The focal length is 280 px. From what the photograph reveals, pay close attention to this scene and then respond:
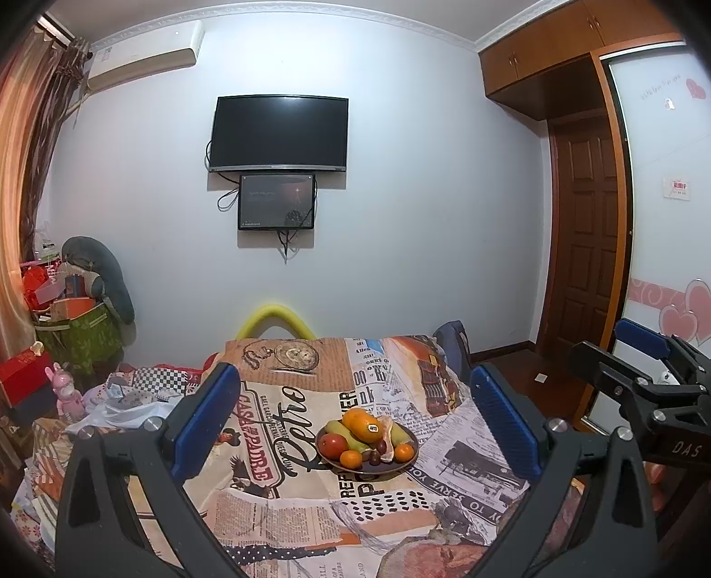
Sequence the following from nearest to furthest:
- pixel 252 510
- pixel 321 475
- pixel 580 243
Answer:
pixel 252 510 < pixel 321 475 < pixel 580 243

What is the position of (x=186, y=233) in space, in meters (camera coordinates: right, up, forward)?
(-0.918, 0.300, 1.296)

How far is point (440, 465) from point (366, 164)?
1.480 m

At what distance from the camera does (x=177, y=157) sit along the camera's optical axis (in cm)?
118.6

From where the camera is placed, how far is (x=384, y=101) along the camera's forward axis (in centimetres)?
140.9

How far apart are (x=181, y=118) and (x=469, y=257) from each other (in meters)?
2.027

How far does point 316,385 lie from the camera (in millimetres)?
688

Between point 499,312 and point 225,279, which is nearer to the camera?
point 225,279

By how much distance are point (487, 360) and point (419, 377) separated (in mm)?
1623

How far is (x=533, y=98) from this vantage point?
4.439 ft

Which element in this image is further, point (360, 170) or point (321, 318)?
point (321, 318)

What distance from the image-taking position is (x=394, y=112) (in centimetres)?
144.2

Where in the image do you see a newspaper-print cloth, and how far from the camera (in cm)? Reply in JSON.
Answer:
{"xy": [283, 492], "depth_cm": 35.3}

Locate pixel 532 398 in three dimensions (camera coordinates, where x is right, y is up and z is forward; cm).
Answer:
(115.4, -72.0, 145.5)

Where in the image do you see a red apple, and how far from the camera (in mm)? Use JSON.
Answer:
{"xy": [333, 444], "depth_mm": 422}

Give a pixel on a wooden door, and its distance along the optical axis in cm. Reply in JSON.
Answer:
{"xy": [587, 238], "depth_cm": 150.8}

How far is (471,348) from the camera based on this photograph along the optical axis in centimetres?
197.4

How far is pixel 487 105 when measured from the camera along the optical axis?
158.1cm

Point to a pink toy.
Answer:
[68,394]

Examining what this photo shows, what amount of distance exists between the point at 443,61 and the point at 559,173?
4.153 feet

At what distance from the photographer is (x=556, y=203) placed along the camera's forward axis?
68.90 inches

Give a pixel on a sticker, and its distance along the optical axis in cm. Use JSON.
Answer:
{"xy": [373, 429], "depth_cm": 44.2}
